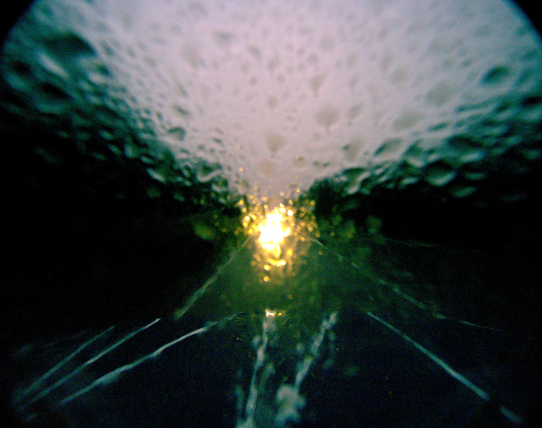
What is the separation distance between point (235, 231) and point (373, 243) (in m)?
11.6

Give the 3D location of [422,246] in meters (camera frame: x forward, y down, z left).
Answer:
(8.76, 1.41, -6.94)

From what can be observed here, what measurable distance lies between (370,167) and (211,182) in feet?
102

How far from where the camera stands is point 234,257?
25.1ft

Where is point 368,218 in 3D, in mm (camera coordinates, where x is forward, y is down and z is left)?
(29174, 404, -14718)

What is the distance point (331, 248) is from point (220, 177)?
35.4 metres

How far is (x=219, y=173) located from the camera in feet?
121

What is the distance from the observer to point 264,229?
9.35 feet

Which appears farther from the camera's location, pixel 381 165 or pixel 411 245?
pixel 381 165

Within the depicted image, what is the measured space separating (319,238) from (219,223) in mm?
11375

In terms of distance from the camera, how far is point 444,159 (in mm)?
22101

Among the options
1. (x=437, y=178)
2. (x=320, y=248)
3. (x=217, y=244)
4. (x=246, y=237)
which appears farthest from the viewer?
(x=437, y=178)

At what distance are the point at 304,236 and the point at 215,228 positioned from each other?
24.0 feet

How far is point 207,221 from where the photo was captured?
58.6 ft

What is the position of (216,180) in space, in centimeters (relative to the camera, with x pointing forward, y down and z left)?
(3801, -709, 1115)

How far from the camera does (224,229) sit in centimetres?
1633

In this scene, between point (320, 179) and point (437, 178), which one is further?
point (320, 179)

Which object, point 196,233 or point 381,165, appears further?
point 381,165

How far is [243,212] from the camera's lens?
45.2 m

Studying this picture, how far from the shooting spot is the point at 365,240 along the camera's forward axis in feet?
34.6

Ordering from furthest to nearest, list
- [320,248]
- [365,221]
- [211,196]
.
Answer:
1. [211,196]
2. [365,221]
3. [320,248]

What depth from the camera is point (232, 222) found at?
2318 centimetres

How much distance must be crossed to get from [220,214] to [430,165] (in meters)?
24.7
